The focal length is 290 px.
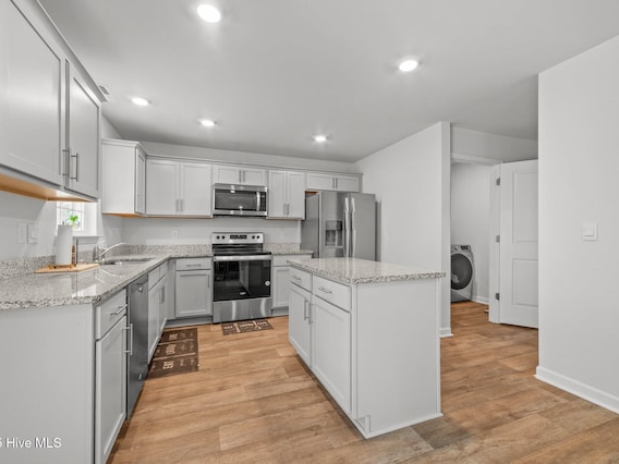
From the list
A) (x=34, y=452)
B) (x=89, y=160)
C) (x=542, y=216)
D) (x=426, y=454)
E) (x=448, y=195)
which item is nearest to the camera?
(x=34, y=452)

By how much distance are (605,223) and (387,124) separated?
87.0 inches

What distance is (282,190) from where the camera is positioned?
4.46 m

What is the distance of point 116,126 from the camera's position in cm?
357

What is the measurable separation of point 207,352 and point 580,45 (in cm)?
387

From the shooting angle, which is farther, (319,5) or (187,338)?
(187,338)

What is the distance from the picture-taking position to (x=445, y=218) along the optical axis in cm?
329

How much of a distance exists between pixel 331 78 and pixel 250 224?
2.69m

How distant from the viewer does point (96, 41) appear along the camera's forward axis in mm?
1982

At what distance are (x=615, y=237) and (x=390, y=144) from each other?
278 cm

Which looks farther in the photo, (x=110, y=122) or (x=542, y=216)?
(x=110, y=122)

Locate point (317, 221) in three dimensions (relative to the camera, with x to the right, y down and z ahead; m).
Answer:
(0.12, -0.15, 4.31)

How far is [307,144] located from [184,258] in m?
2.29

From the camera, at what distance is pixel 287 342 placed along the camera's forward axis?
3.14m

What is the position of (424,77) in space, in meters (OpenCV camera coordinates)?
(0.95, -1.27, 2.43)

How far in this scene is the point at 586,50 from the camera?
2064mm

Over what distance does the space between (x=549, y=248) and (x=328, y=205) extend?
2623mm

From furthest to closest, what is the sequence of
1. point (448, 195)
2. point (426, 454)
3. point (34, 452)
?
point (448, 195) → point (426, 454) → point (34, 452)

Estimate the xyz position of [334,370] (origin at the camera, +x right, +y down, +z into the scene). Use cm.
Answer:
(16, 89, 189)

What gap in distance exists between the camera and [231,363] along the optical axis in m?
2.64

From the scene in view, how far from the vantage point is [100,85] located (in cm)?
257

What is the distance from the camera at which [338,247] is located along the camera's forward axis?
4.35 m

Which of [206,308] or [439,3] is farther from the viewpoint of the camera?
[206,308]
